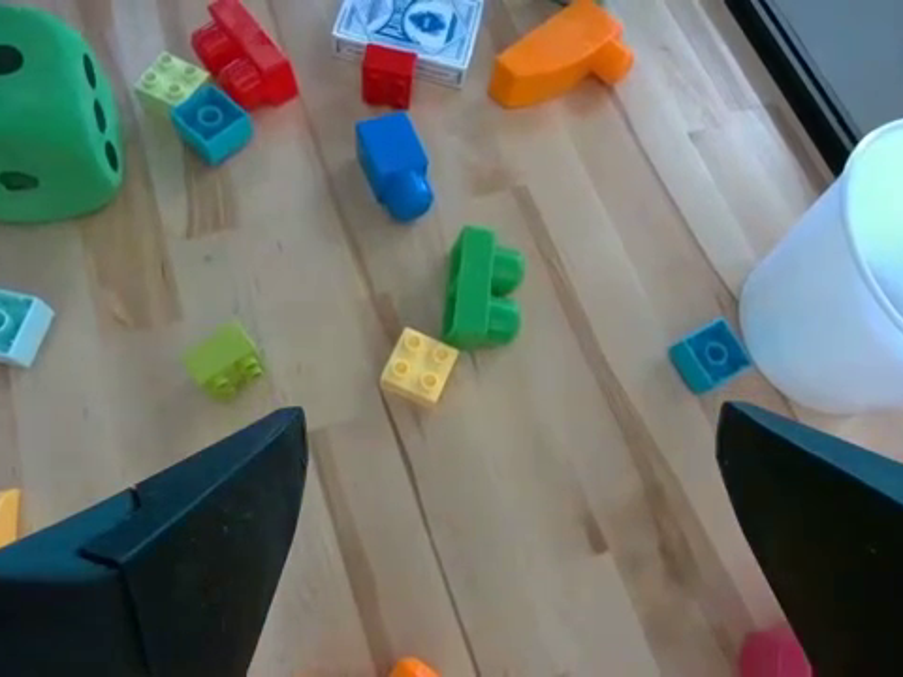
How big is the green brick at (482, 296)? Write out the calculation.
Actual size ≈ 6.9 cm
Edges: (479, 349), (488, 227)
Size in pixels = √((488 − 479)² + (349 − 227)²) = 122 px
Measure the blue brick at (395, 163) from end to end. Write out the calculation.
Actual size ≈ 6.4 cm
Edges: (377, 116), (417, 217)
Size in pixels = √((417 − 377)² + (217 − 116)²) = 109 px
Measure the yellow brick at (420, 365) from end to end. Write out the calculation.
Actual size ≈ 3.4 cm
Edges: (406, 397), (432, 339)
Size in pixels = √((432 − 406)² + (397 − 339)²) = 64 px
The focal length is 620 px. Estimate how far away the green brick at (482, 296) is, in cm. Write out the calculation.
Depth = focal length × actual size ÷ size in pixels = 620 × 6.9 ÷ 122 = 35.1 cm
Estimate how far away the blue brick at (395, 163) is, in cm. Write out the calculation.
Depth = focal length × actual size ÷ size in pixels = 620 × 6.4 ÷ 109 = 36.4 cm
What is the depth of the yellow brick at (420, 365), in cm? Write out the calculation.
Depth = focal length × actual size ÷ size in pixels = 620 × 3.4 ÷ 64 = 32.9 cm
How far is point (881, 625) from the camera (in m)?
0.072
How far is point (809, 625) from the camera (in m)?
0.085
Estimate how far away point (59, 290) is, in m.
0.327
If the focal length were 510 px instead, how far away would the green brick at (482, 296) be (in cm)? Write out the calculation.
Depth = focal length × actual size ÷ size in pixels = 510 × 6.9 ÷ 122 = 28.8 cm
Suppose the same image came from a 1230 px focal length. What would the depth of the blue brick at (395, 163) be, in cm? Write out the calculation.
Depth = focal length × actual size ÷ size in pixels = 1230 × 6.4 ÷ 109 = 72.2 cm
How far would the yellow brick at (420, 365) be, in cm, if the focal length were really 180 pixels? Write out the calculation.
Depth = focal length × actual size ÷ size in pixels = 180 × 3.4 ÷ 64 = 9.6 cm
